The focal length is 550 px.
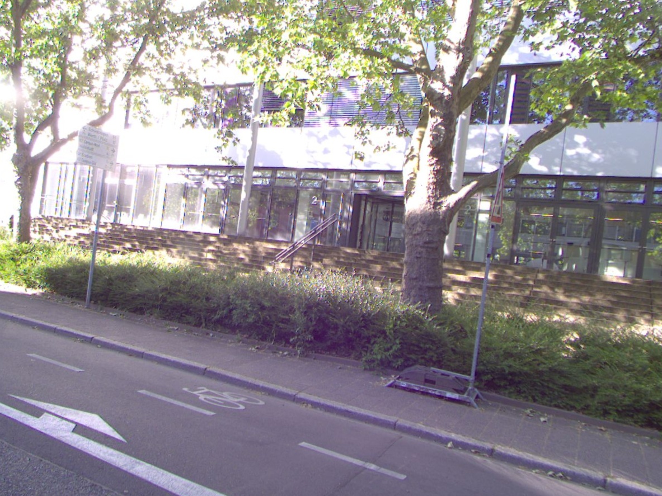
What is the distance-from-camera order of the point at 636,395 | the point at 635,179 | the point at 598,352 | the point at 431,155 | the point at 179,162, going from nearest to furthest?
1. the point at 636,395
2. the point at 598,352
3. the point at 431,155
4. the point at 635,179
5. the point at 179,162

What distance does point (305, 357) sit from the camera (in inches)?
346

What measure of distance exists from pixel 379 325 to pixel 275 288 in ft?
7.70

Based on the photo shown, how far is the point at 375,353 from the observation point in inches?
333

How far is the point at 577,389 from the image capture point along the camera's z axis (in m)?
7.77

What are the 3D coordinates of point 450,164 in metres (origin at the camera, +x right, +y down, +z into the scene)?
(1.82, -1.25, 9.03)

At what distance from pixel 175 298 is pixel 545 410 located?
641 cm

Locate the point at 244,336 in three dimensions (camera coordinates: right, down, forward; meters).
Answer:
(-1.52, 1.48, 9.47)

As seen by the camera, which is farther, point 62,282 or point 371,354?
point 62,282

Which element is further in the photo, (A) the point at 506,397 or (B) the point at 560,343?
(B) the point at 560,343

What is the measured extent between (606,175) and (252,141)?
11.8 m

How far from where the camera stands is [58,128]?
14588 millimetres

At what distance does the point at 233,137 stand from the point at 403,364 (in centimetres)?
691

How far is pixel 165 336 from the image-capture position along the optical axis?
29.8 ft

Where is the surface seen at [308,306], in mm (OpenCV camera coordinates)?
(-377, 905, 8976)

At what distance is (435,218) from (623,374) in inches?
125

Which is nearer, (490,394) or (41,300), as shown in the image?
(490,394)

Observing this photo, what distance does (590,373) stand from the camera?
819 centimetres

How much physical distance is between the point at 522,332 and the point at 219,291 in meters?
4.94

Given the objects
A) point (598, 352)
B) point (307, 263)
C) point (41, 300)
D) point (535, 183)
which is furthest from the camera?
point (535, 183)

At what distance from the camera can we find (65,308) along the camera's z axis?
10.3 meters

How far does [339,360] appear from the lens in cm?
859

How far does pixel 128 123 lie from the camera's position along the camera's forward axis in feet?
93.6
